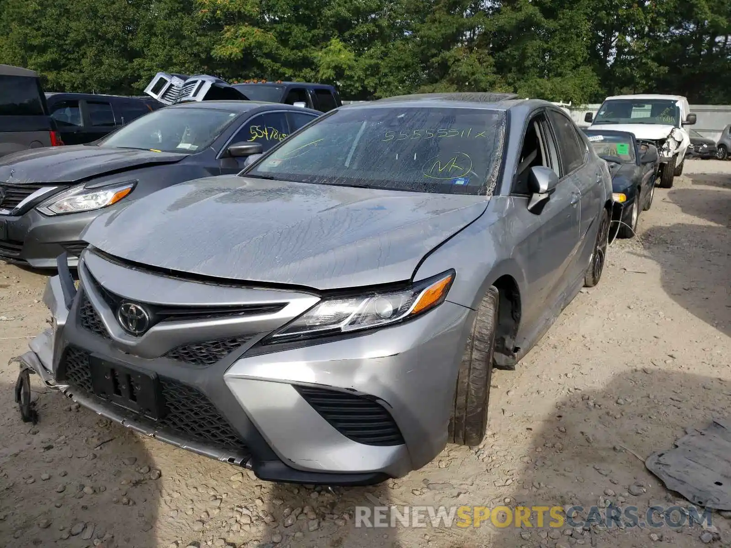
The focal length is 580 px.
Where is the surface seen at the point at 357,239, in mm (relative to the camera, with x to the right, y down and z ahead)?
(-29, -131, 2248)

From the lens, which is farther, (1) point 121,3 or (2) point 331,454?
(1) point 121,3

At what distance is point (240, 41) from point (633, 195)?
954 inches

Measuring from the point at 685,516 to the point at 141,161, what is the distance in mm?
4408

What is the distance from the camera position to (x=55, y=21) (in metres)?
31.9

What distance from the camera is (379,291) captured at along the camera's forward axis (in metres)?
2.05

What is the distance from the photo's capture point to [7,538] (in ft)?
7.02

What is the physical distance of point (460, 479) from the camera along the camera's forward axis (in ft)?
8.54

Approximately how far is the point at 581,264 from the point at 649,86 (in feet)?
109

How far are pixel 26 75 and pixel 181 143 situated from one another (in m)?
3.91

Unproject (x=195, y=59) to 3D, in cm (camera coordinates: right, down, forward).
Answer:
(-854, -1079, 2941)

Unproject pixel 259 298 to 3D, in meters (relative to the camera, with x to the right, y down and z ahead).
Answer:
(-0.36, 0.08, 1.99)

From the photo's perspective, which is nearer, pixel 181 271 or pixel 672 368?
pixel 181 271

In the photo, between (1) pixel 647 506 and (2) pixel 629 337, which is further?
(2) pixel 629 337

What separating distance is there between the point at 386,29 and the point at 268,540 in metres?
29.9

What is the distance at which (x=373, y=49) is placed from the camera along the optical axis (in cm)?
2873

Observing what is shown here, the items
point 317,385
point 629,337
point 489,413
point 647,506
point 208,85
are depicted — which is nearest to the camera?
point 317,385

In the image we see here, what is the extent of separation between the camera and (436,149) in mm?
3213

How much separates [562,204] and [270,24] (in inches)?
1115

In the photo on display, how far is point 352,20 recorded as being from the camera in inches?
1126

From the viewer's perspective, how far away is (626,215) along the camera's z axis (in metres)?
7.09

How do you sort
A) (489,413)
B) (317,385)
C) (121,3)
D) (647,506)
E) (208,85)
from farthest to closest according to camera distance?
1. (121,3)
2. (208,85)
3. (489,413)
4. (647,506)
5. (317,385)

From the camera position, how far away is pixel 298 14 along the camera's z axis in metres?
28.5
